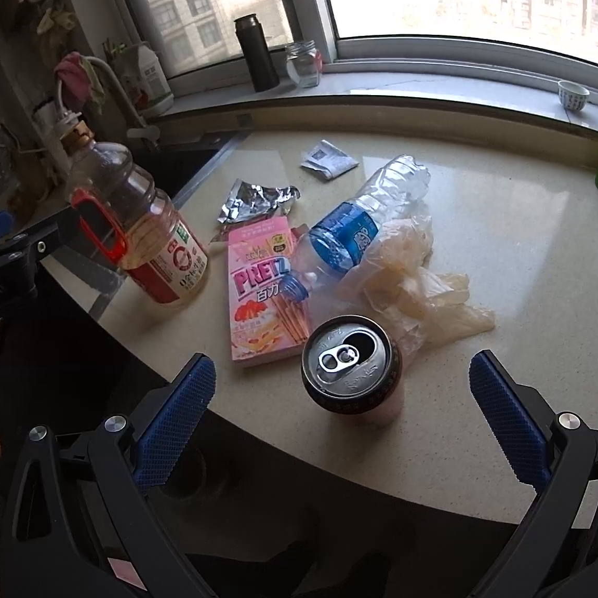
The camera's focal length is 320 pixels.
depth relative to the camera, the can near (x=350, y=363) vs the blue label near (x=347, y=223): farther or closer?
closer
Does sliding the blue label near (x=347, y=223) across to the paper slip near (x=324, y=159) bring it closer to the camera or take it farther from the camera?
farther
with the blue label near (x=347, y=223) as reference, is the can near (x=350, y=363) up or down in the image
down
